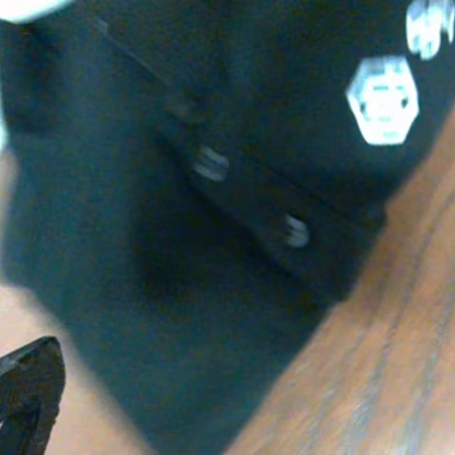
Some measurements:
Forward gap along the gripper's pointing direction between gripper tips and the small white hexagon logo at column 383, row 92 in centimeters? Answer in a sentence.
The small white hexagon logo at column 383, row 92 is 7.9 centimetres ahead.
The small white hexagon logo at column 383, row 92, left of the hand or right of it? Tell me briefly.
Right, that's it.
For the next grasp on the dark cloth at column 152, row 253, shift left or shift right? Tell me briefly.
Left, that's it.
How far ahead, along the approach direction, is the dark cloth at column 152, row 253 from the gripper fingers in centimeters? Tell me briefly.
About 9.4 centimetres.
